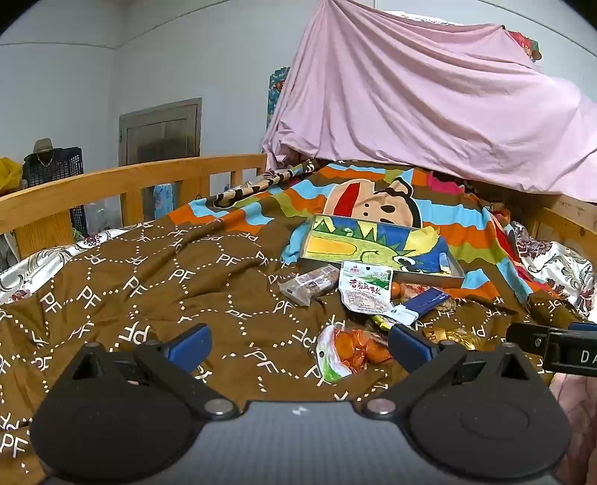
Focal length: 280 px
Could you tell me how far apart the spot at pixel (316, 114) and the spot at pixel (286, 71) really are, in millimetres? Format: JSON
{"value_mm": 386}

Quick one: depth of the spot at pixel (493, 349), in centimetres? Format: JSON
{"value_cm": 31.8}

